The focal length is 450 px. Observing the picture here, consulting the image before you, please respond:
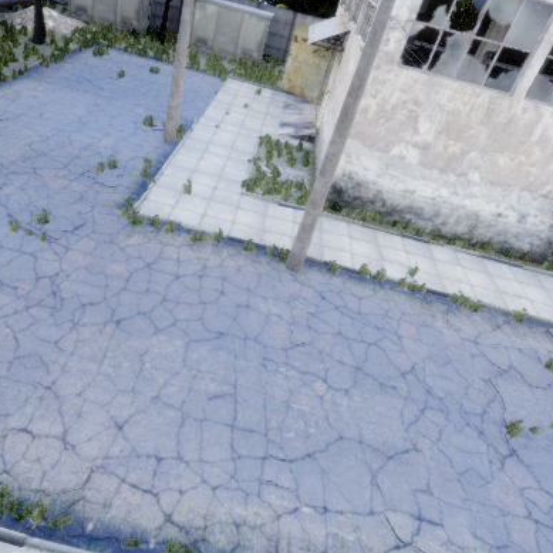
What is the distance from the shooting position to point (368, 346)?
11.8 m

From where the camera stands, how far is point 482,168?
52.2 ft

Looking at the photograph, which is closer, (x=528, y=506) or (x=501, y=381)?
(x=528, y=506)

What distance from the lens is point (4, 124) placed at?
15846 millimetres

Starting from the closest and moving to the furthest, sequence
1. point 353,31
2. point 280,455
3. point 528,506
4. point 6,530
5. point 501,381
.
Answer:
1. point 6,530
2. point 280,455
3. point 528,506
4. point 501,381
5. point 353,31

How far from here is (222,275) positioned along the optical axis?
40.9 feet

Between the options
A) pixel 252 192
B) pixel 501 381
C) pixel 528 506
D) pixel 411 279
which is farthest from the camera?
pixel 252 192

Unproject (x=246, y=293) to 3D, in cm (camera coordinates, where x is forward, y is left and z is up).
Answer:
(1213, 83, -40)

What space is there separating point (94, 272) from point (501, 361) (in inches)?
425

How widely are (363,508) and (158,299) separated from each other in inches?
242

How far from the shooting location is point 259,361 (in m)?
10.4

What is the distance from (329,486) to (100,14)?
112 feet

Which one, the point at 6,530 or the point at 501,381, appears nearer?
the point at 6,530

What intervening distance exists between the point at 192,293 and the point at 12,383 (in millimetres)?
4540

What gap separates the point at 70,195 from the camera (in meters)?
13.4

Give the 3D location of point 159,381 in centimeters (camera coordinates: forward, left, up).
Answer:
(929, 239, -209)

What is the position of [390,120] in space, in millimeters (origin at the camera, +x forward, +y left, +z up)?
(15063, -3737, 5253)

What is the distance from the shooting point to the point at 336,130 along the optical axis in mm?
10955

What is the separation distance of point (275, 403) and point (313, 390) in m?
1.01

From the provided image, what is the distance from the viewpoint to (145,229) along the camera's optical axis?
13.1 m

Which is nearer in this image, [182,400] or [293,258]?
[182,400]

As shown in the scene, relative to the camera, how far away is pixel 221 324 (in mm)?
10989

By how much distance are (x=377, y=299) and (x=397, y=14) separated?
332 inches
